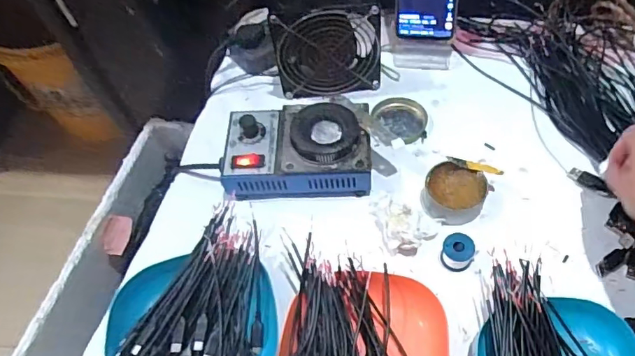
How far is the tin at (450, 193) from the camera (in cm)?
51.7
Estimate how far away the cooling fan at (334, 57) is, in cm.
57.1
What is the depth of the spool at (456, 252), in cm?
48.0
